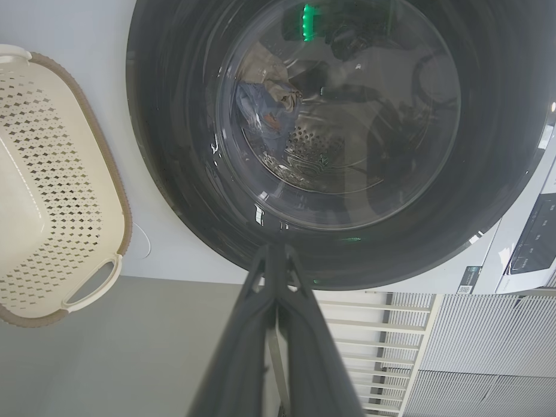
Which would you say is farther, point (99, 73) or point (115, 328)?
point (115, 328)

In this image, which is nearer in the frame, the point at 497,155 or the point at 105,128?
the point at 497,155

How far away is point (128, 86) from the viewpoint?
32.0 centimetres

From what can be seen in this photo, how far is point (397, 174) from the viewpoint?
14.59 inches

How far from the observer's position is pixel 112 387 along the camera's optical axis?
0.598 meters

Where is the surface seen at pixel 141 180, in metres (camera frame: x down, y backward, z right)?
(-0.042, -0.436, -0.203)

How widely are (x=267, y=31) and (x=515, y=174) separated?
1.007 ft

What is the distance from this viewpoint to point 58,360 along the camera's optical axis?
48.3 centimetres

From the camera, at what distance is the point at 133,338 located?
661 millimetres

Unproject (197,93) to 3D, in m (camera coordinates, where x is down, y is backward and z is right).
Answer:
(-0.130, -0.327, -0.091)

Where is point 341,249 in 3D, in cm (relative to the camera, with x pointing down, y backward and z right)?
(5.8, -41.2, 9.0)

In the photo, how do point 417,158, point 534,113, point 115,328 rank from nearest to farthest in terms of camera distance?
point 534,113 < point 417,158 < point 115,328

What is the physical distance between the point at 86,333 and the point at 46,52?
1.540ft

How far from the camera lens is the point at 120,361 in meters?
0.623

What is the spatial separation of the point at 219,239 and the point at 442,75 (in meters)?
0.336

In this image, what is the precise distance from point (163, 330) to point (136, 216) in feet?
1.415

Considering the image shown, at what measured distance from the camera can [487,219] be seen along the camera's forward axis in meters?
0.328

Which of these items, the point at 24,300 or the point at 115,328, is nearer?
the point at 24,300

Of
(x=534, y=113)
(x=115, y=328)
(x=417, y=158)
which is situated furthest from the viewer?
(x=115, y=328)

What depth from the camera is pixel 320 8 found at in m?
0.286

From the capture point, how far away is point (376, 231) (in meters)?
0.395

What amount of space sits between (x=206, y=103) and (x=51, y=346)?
18.43 inches

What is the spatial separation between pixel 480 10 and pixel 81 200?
21.24 inches
